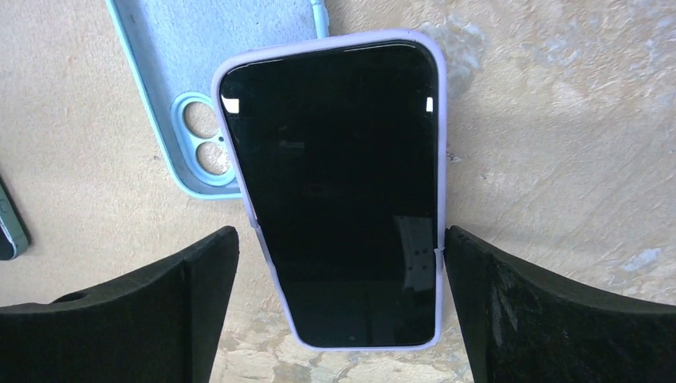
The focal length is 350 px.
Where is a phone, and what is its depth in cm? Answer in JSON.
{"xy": [329, 108], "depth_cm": 11.2}
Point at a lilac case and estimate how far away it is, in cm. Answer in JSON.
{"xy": [381, 36], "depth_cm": 10.0}
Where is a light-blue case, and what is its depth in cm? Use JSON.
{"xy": [182, 35], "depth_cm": 13.0}
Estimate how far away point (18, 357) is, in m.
0.052
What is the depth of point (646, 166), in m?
0.131
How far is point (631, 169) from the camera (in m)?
0.132
